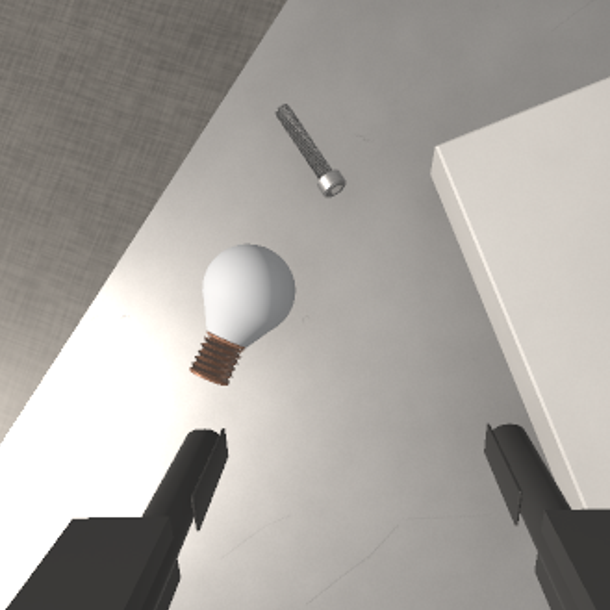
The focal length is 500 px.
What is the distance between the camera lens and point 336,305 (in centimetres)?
17.6

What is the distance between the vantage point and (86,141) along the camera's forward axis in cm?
20.4

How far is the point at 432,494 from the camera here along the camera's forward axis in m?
0.159

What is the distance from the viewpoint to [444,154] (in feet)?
0.504

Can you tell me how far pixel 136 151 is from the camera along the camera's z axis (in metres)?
0.199

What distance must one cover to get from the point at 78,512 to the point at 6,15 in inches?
7.57

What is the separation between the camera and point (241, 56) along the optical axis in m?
0.197

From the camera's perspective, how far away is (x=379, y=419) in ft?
0.547

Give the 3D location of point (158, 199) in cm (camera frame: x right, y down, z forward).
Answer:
(-5.2, -3.8, 19.5)

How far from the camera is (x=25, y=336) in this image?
0.642ft

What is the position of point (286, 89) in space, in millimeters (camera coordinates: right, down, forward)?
(-5, -78, 192)

